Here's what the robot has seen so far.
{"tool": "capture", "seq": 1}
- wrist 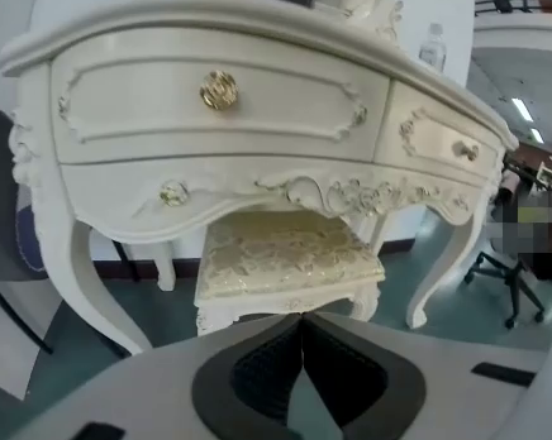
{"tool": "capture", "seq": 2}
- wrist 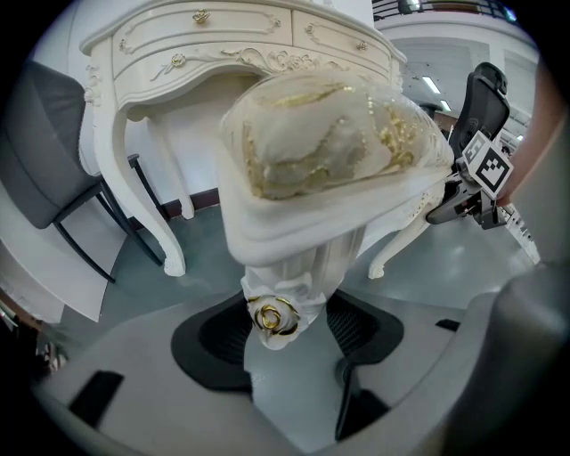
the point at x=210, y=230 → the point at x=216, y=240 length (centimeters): 9
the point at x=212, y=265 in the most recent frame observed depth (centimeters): 44
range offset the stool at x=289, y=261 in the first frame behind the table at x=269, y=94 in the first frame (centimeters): 19
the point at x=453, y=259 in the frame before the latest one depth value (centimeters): 46
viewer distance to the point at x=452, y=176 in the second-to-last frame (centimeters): 25
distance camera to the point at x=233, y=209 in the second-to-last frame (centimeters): 20
